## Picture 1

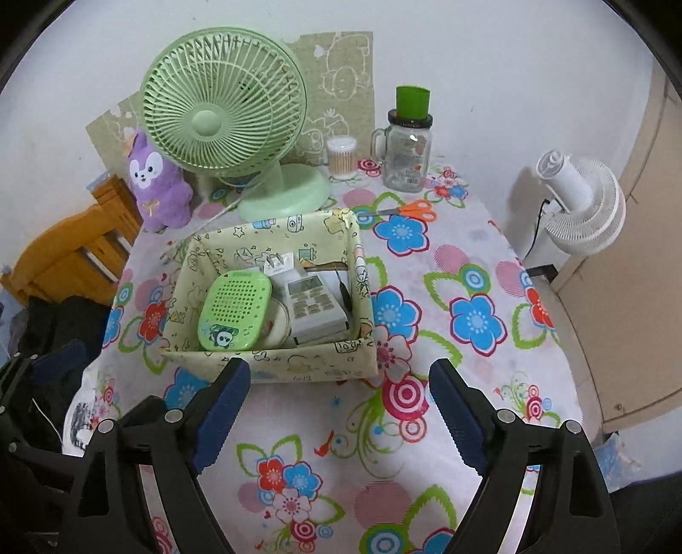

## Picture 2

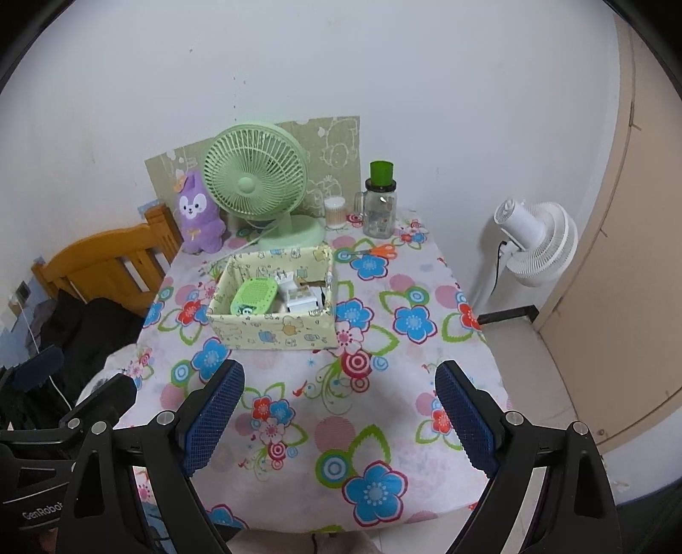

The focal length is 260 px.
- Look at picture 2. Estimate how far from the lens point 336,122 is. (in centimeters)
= 54.9
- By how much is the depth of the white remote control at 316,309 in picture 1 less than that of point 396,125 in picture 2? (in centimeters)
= 34.7
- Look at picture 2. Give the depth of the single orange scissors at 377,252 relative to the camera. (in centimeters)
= 60.3
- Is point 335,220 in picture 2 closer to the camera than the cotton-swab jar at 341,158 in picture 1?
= no
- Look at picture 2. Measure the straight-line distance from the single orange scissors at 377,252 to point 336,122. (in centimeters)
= 34.3
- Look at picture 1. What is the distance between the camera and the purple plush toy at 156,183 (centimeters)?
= 36.3
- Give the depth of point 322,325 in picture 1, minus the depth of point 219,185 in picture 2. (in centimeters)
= -23.7
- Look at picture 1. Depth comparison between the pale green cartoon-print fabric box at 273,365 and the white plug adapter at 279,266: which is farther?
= white plug adapter
